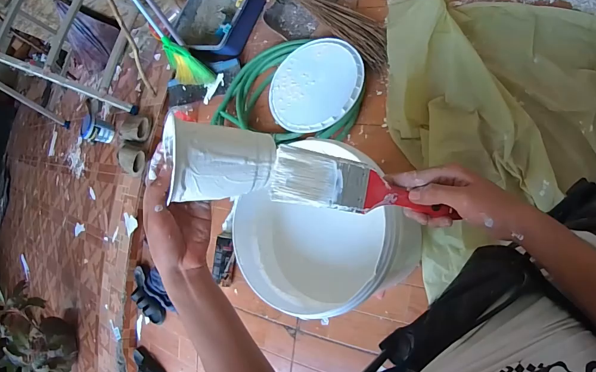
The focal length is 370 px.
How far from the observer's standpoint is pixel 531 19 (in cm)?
78.1

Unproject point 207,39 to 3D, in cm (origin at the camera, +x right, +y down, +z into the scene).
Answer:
(-40.0, -61.9, 143.5)

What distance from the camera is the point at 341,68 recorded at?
1005 millimetres

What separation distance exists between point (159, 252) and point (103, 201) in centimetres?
142.1

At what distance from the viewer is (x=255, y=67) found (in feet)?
3.966

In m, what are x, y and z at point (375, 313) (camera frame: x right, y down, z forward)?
(0.190, 0.325, 0.875)

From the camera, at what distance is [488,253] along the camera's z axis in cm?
38.7

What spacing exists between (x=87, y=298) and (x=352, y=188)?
1.683 m

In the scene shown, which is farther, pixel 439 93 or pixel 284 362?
pixel 284 362

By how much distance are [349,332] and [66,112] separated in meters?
2.294

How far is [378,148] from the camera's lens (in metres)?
0.971

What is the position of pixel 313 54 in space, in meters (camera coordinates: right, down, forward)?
(0.036, -0.400, 1.066)

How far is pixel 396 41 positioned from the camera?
2.991ft

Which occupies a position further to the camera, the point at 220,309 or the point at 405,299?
the point at 405,299

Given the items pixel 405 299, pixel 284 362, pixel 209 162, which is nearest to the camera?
pixel 209 162

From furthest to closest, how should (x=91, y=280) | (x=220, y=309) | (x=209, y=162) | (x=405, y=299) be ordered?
(x=91, y=280) > (x=405, y=299) > (x=220, y=309) > (x=209, y=162)

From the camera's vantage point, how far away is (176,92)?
1.424 metres

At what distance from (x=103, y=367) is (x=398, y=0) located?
6.155ft

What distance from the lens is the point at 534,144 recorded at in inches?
28.77

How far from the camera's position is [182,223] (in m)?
0.395

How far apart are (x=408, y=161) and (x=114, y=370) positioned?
57.15 inches

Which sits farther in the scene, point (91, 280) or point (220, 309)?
point (91, 280)

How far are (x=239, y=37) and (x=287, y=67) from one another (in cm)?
28.9
